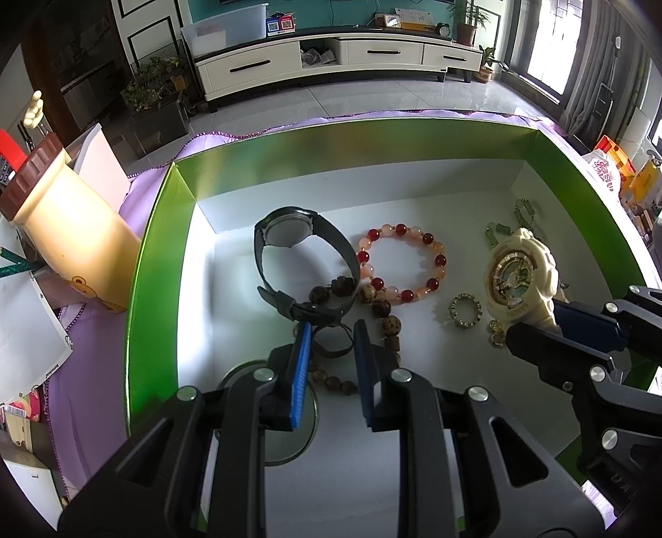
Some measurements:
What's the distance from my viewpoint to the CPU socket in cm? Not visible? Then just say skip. skip
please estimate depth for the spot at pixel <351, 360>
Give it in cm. The camera is 13.0 centimetres from the spot at pixel <351, 360>.
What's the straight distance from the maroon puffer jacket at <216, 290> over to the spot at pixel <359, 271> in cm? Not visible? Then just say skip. skip
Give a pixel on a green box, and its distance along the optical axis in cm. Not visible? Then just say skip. <153, 255>, 9.5 centimetres
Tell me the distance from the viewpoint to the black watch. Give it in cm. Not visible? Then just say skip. 15.5 centimetres from the camera.
